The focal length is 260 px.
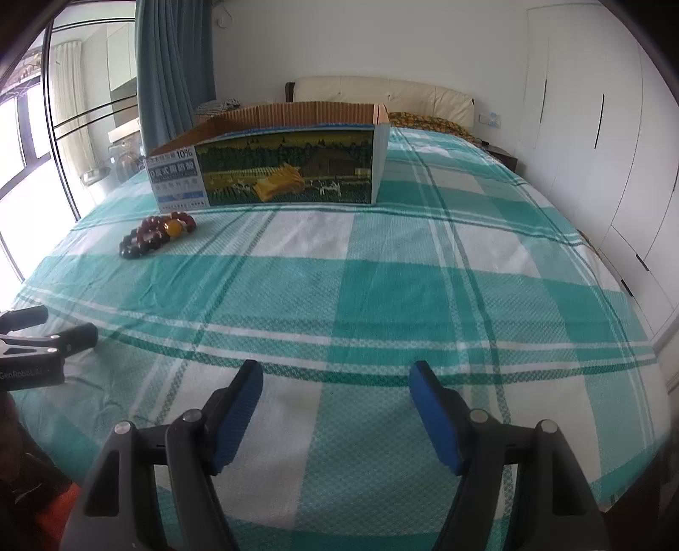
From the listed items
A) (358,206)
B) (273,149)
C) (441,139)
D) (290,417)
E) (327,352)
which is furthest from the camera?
(441,139)

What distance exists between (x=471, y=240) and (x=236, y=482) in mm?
251

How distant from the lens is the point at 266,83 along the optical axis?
73.28 inches

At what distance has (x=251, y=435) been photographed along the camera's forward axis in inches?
4.10

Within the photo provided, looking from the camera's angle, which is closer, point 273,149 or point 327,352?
point 327,352

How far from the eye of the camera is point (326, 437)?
10.5cm

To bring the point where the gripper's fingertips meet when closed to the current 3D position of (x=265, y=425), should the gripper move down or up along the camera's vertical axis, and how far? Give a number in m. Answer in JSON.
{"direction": "down", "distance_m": 0.026}

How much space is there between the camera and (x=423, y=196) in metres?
0.28

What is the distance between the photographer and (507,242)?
216mm

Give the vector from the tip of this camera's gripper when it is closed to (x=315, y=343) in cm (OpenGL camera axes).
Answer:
(-1.1, 0.8, -1.3)

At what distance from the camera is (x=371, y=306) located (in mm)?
161

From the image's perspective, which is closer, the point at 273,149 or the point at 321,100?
the point at 273,149

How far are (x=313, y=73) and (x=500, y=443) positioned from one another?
2.73 m

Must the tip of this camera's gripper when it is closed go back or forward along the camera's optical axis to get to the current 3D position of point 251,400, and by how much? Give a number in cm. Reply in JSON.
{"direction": "back", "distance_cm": 3.1}

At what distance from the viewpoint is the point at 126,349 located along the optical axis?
0.13 m

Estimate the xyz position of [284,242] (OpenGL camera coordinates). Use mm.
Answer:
(-42, 42, -213)

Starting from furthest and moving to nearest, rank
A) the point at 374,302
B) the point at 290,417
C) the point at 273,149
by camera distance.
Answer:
the point at 273,149 → the point at 374,302 → the point at 290,417

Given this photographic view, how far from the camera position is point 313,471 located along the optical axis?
3.68 inches

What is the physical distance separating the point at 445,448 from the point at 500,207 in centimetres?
31.8

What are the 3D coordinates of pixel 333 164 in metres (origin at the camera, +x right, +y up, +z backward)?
(-0.001, 0.123, -0.228)

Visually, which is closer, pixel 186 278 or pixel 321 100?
pixel 186 278

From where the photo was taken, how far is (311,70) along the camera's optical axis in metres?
1.76

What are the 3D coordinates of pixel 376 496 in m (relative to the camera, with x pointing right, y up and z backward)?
(0.018, -0.086, -0.084)

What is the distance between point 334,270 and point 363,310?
4.2 centimetres

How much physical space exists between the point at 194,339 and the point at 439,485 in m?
0.16

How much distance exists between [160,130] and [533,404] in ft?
6.97

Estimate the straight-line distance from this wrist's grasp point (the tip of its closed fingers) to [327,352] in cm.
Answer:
1.2
